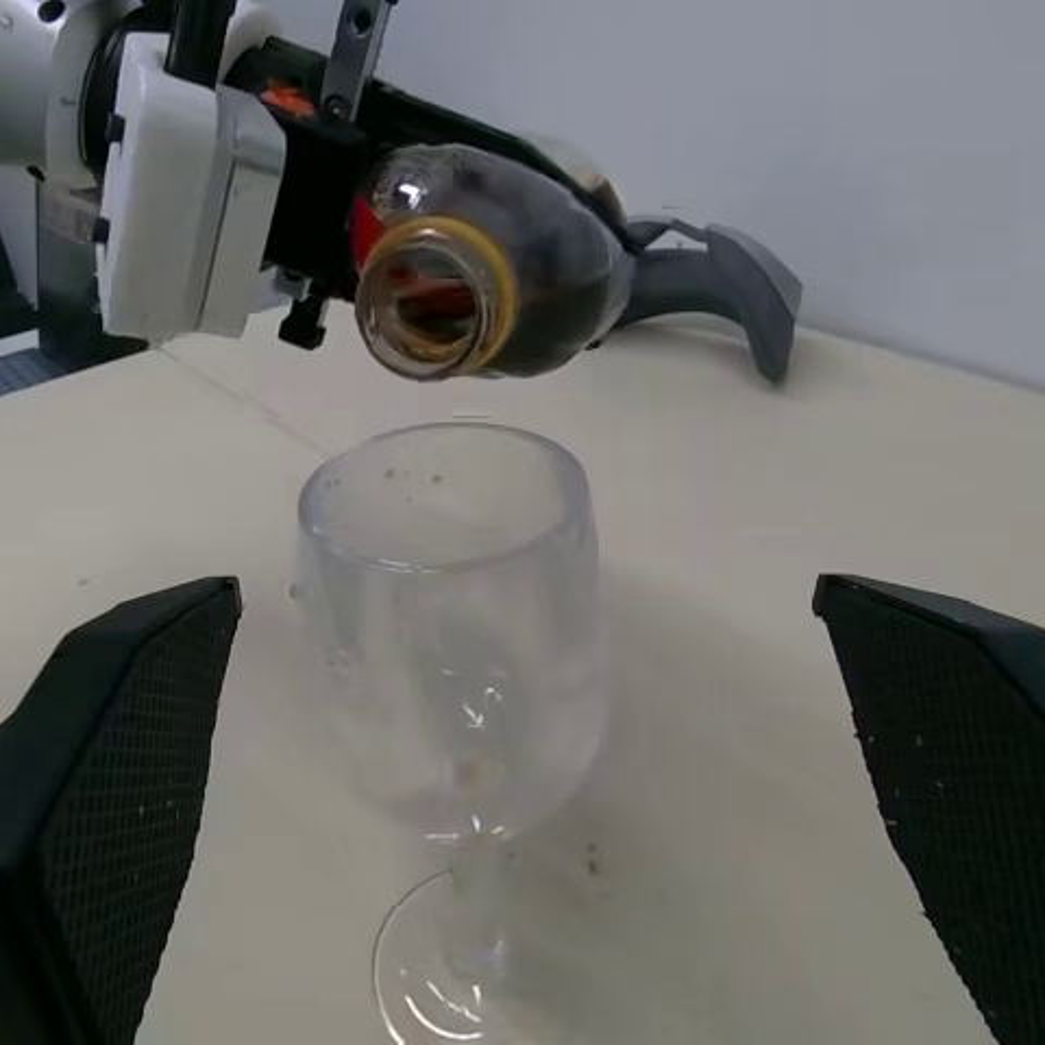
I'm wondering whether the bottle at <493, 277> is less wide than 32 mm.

No

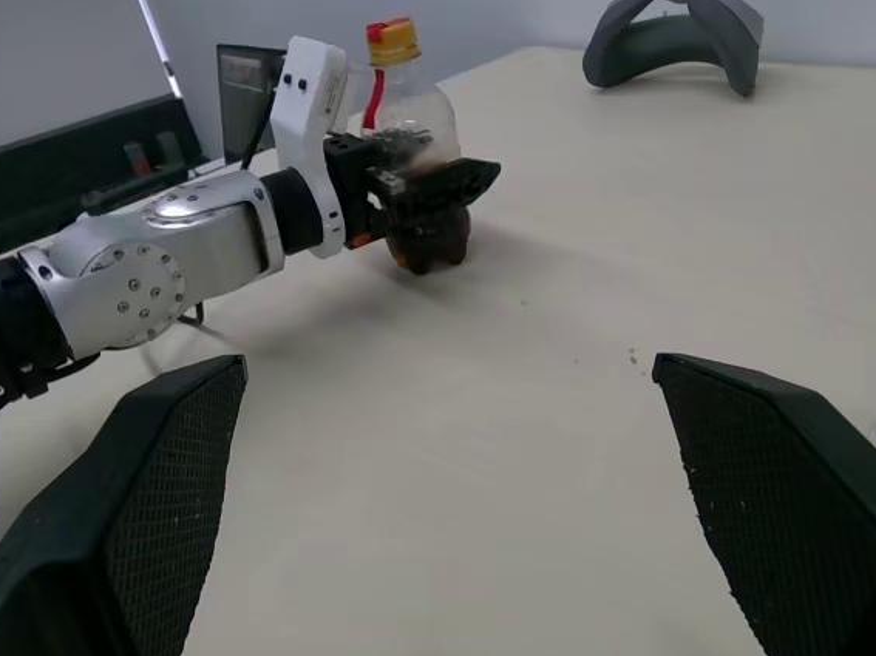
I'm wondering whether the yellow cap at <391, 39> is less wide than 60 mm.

Yes

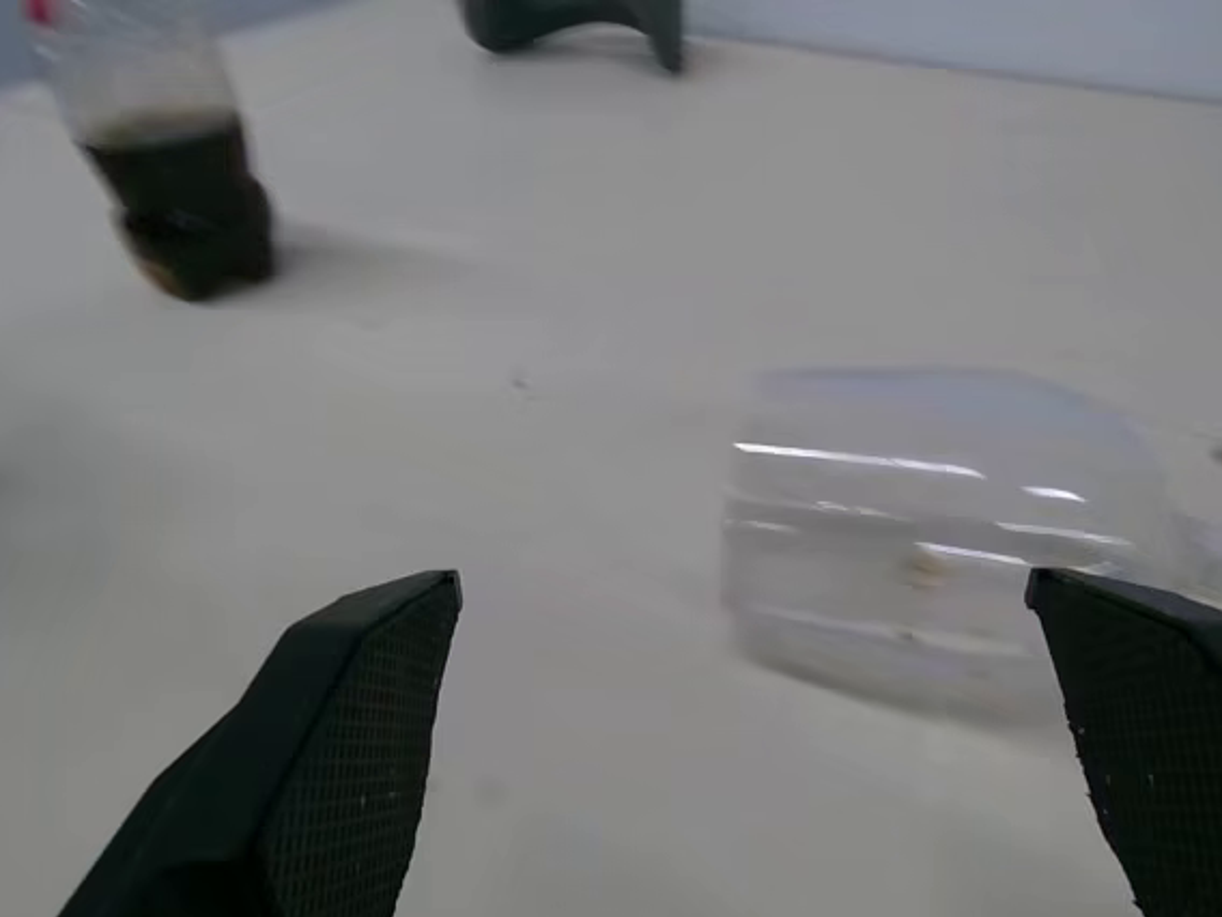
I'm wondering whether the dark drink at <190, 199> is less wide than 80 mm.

Yes

